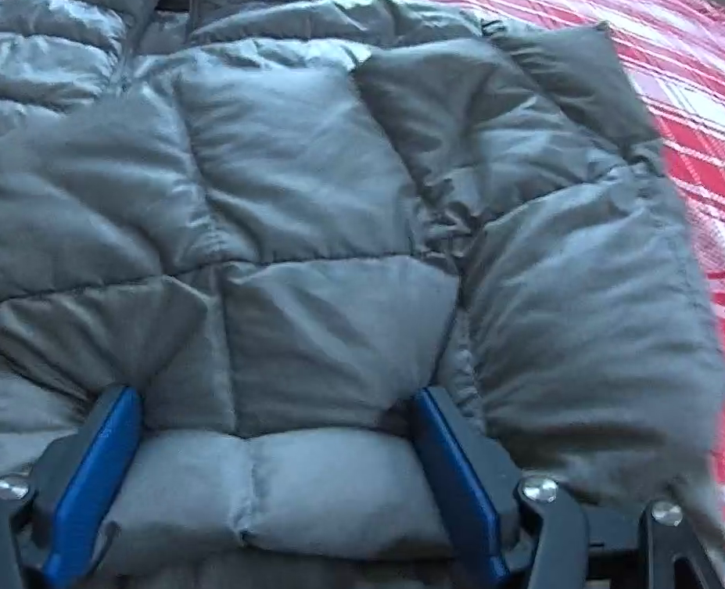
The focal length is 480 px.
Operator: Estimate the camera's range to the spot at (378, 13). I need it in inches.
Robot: 8.4 in
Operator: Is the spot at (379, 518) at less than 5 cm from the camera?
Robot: nope
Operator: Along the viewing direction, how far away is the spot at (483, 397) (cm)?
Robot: 11.6 cm
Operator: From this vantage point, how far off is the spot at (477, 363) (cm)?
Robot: 12.0 cm
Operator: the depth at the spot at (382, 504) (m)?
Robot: 0.093 m
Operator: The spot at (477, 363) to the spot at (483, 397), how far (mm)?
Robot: 9 mm
